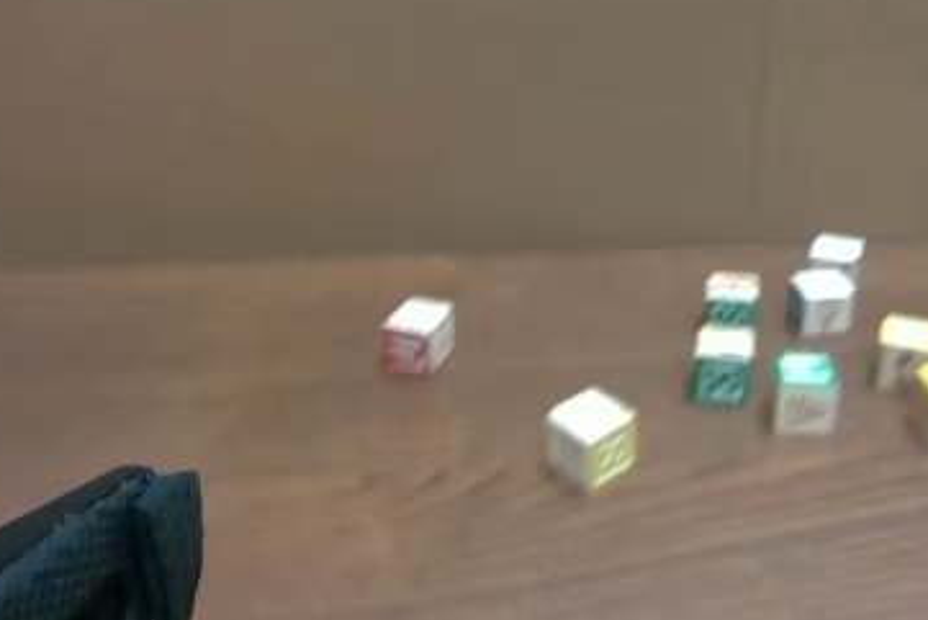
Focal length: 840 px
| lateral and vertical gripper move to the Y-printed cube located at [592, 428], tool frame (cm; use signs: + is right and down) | 0.5, 18.7 |
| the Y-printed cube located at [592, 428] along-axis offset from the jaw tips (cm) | 23.8 |
